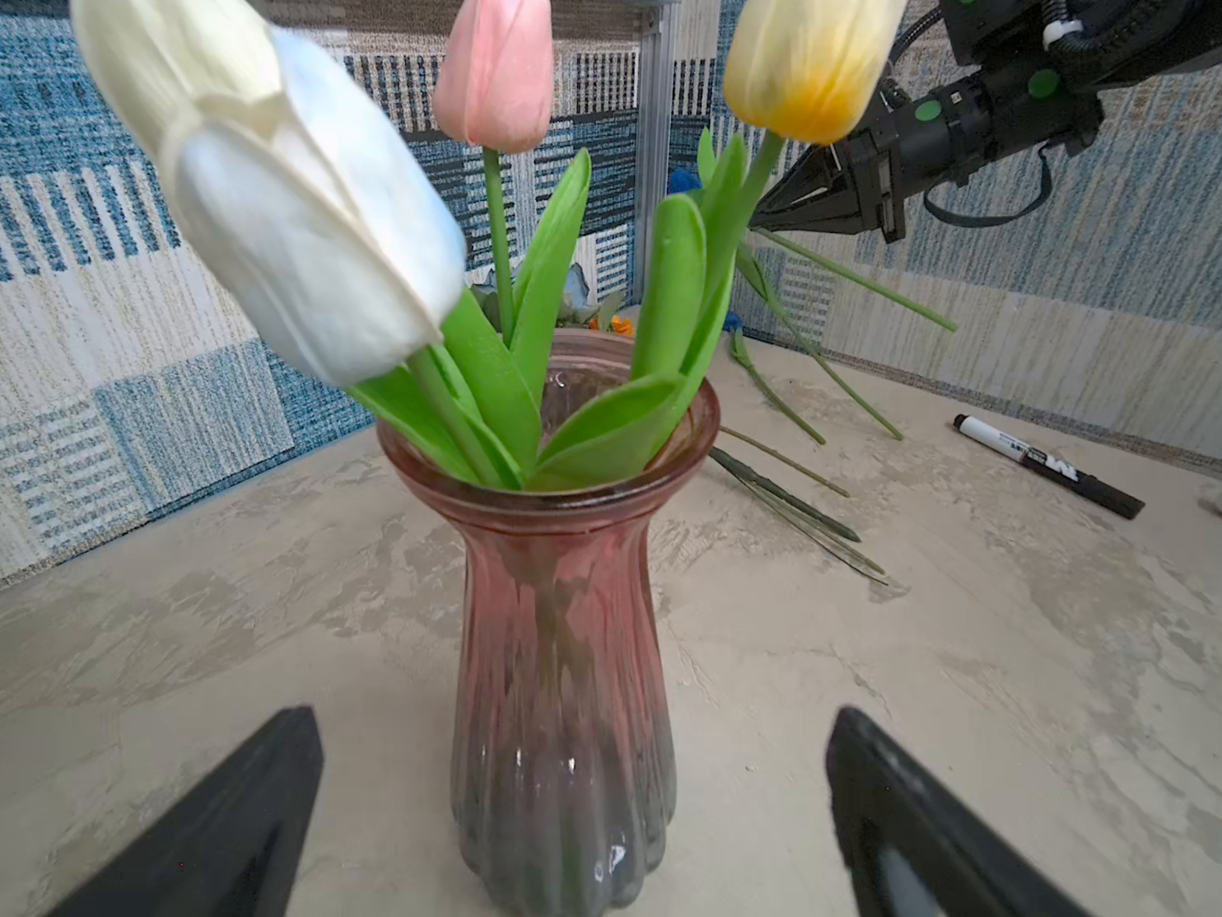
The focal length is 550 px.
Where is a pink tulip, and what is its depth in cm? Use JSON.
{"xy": [496, 76], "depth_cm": 15.4}
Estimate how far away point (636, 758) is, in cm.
20.4
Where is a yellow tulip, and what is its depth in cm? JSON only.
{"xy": [826, 3], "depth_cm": 11.0}
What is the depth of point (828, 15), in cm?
11.1
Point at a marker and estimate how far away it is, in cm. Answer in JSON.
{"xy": [1051, 467], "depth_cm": 47.2}
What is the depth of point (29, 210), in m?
0.36
